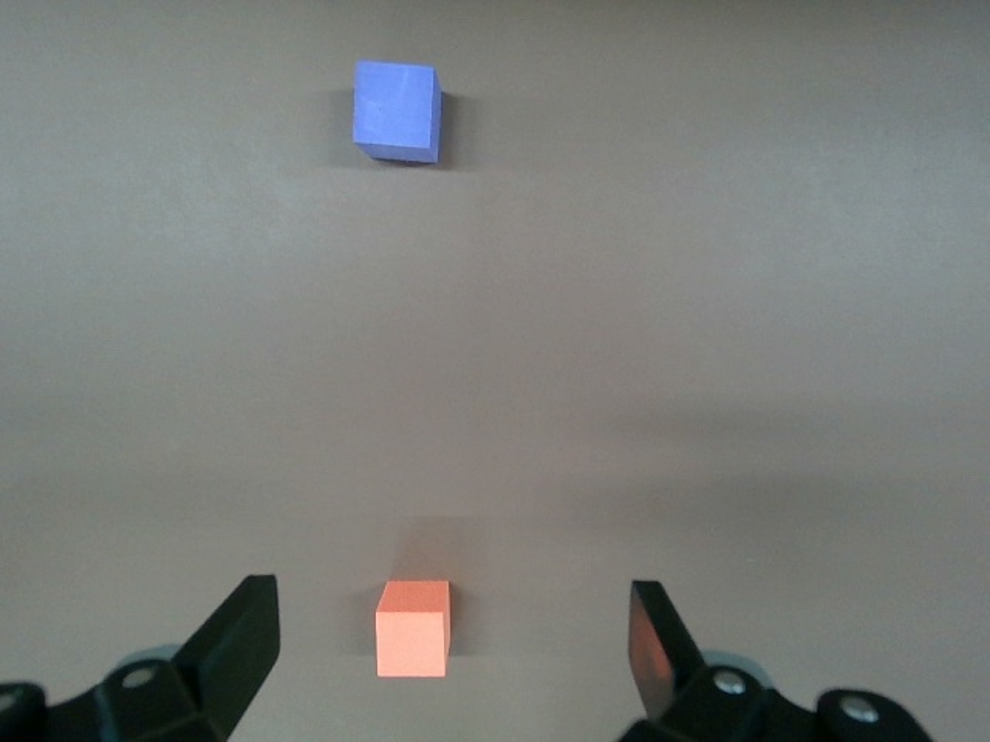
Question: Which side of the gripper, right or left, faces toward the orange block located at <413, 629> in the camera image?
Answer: left

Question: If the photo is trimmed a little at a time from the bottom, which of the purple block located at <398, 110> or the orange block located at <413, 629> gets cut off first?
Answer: the orange block

